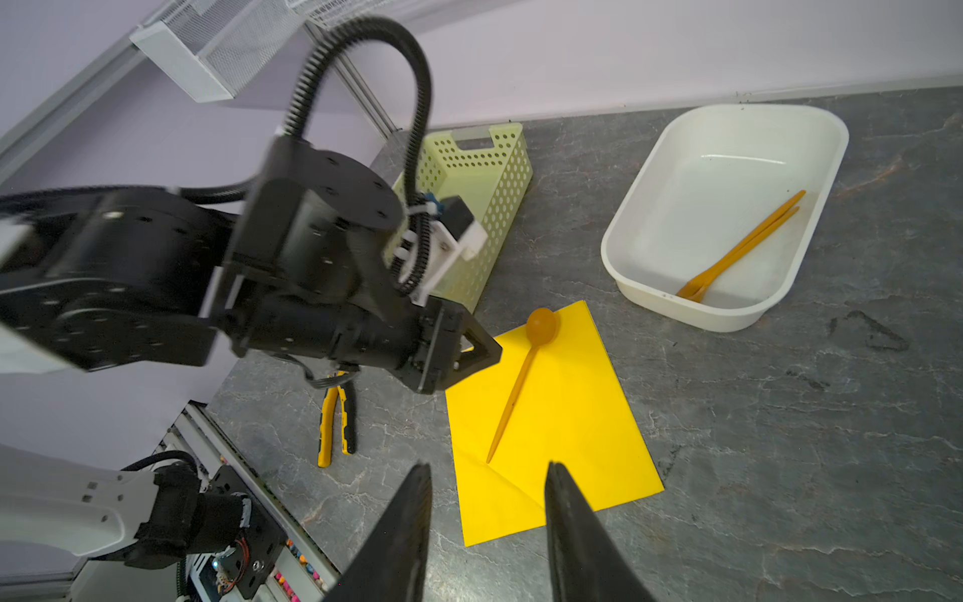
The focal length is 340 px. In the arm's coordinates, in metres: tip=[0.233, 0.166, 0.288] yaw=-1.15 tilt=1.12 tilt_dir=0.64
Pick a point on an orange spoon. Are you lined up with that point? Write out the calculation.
Orange spoon: pixel (515, 390)
Where the gripper would land if it went straight down: (611, 518)
Offset right in the picture: about -0.081 m
Offset up in the picture: about 0.120 m
Picture right, in the arm's axes = (cos(yaw), sin(yaw)) = (cos(-1.15), sin(-1.15)) = (0.408, -0.913)
Picture up, in the arm's axes = (-sin(yaw), cos(yaw)) = (0.913, 0.408)
Move = offset right * picture right + offset up * picture up = -0.081 * (0.408, -0.913) + 0.120 * (0.913, 0.408) = (0.077, 0.123) m
New position = tip + move = (0.233, 0.166) + (0.077, 0.123) = (0.310, 0.289) m
Distance to move = sqrt(0.077^2 + 0.123^2) = 0.145 m
Lined up (within 0.02 m)? 0.145 >= 0.02, so no
